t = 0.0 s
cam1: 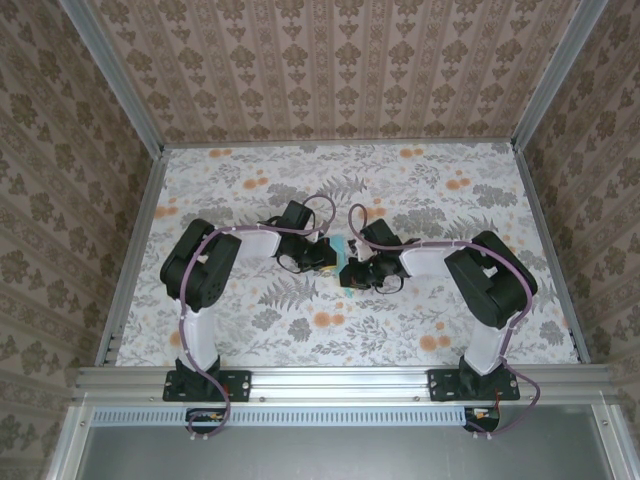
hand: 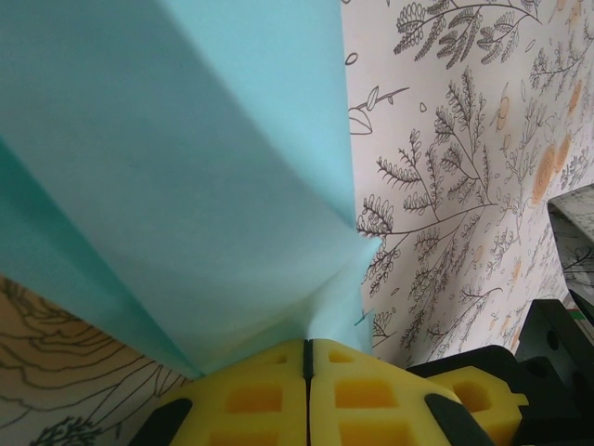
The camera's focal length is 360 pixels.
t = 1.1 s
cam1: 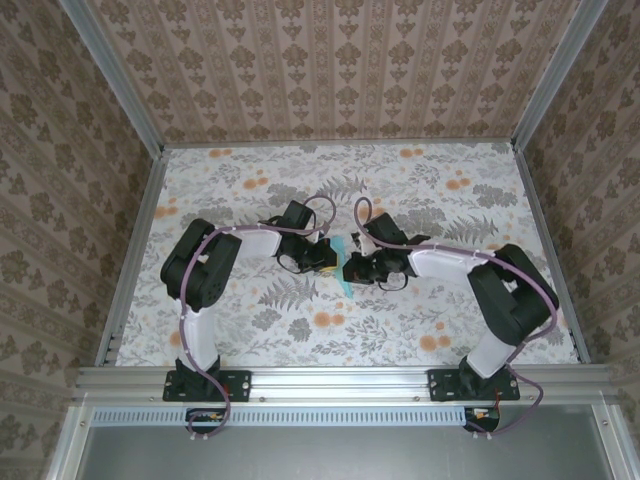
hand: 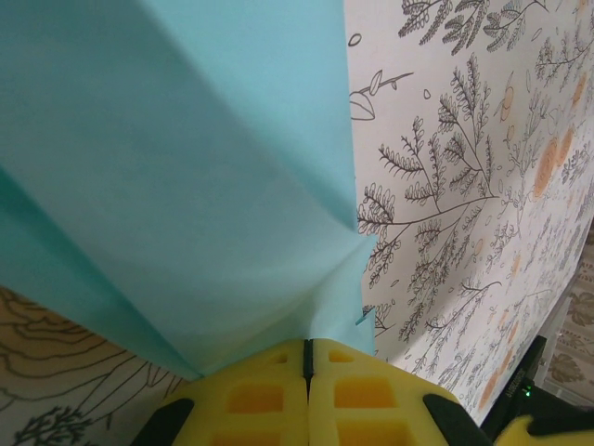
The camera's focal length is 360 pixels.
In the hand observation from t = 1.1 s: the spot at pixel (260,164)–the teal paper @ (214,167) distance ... 1 cm
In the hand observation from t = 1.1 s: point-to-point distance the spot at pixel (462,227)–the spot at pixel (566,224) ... 28 cm
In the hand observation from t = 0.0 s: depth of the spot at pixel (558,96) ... 21 cm
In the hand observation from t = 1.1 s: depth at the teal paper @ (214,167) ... 6 cm
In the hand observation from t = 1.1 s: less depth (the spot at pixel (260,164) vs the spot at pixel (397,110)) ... the spot at pixel (260,164)
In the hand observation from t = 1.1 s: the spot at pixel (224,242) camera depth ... 7 cm
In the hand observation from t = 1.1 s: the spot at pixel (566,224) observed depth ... 35 cm
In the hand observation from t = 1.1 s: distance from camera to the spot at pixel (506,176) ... 17 cm
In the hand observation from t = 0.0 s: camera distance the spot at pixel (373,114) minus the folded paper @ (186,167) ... 3 cm
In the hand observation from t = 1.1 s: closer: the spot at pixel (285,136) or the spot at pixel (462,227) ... the spot at pixel (285,136)
